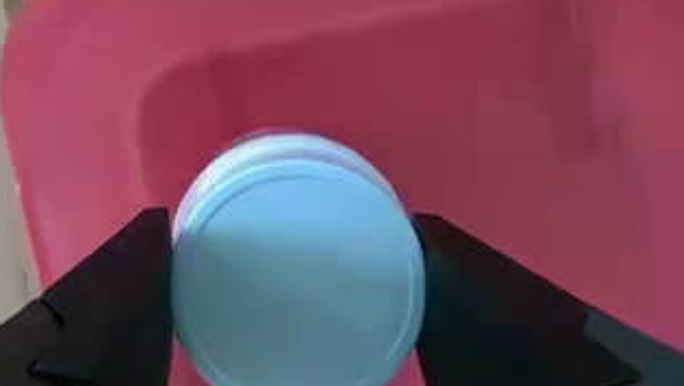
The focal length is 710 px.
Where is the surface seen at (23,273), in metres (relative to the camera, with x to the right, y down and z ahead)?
(-0.075, 0.019, 0.160)

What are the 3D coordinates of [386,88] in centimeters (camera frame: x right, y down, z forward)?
(1.0, -2.5, 17.1)

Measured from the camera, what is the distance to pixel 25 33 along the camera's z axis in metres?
0.16

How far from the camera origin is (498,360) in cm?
8.2

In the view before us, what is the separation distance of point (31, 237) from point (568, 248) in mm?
128

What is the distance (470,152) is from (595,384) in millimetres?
113

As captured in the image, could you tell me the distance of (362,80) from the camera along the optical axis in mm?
170

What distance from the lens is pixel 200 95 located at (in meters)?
0.16

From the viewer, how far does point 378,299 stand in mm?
98

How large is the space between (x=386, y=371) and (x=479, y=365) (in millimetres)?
17

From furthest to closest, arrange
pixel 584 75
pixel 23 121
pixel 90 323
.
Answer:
pixel 584 75 > pixel 23 121 > pixel 90 323

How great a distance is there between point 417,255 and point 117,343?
1.77 inches

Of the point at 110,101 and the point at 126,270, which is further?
the point at 110,101

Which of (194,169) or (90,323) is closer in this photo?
(90,323)

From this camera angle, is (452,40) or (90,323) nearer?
(90,323)

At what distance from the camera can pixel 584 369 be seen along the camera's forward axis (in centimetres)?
6.8

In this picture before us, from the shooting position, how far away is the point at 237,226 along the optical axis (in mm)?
95

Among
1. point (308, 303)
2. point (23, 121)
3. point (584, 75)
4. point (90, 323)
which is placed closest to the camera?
point (90, 323)

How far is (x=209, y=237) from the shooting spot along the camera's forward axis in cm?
9.5

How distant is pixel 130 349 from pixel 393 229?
1.55 inches

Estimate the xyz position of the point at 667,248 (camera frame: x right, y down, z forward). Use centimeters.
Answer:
(7.7, 1.3, 18.5)

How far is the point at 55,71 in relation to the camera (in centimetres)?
15.8
